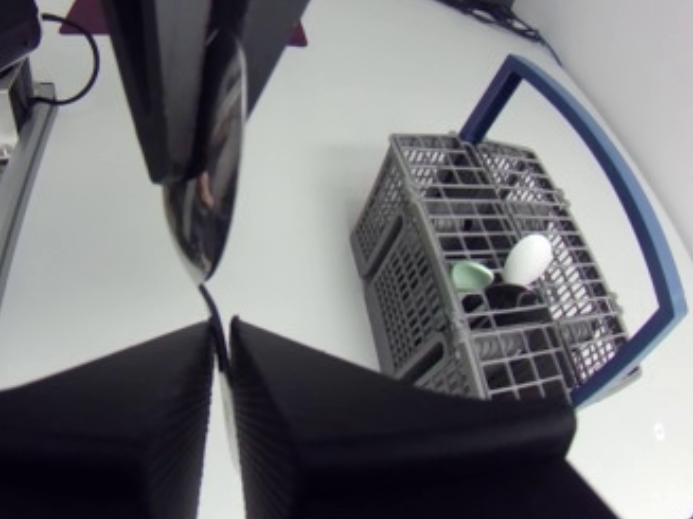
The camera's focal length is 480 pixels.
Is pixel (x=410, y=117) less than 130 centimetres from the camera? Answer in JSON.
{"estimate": true}
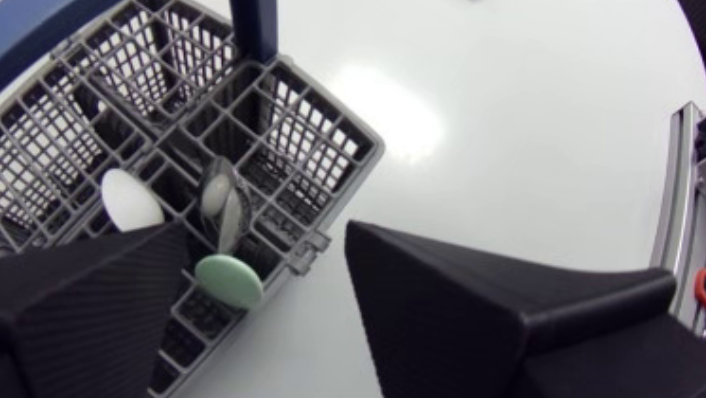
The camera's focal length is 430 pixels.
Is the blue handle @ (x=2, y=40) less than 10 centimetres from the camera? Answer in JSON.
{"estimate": true}
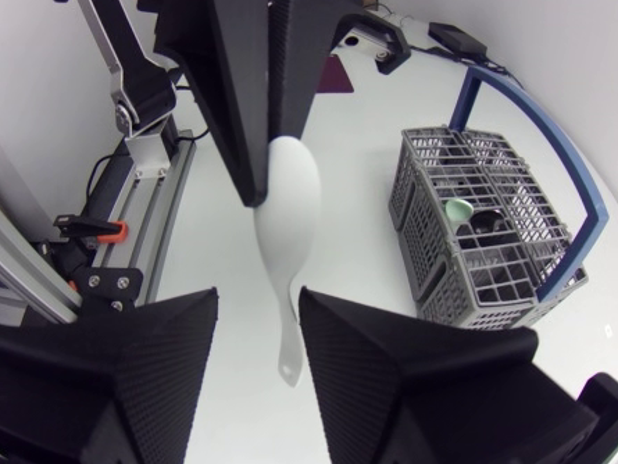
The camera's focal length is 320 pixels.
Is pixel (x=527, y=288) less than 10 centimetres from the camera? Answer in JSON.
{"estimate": false}
